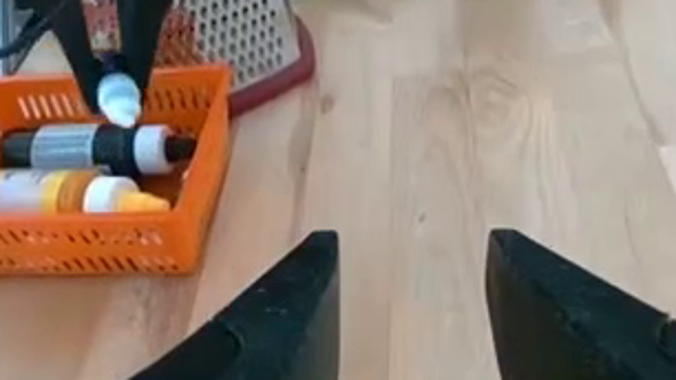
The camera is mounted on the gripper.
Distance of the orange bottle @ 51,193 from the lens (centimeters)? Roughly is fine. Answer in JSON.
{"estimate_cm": 35}
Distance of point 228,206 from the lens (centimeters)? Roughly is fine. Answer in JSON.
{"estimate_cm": 39}
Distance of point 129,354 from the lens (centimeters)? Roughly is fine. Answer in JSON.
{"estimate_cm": 33}
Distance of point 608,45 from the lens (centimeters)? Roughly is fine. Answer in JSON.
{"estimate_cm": 44}
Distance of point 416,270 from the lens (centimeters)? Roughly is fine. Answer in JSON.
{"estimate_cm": 34}
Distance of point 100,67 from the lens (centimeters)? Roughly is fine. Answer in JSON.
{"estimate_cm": 30}
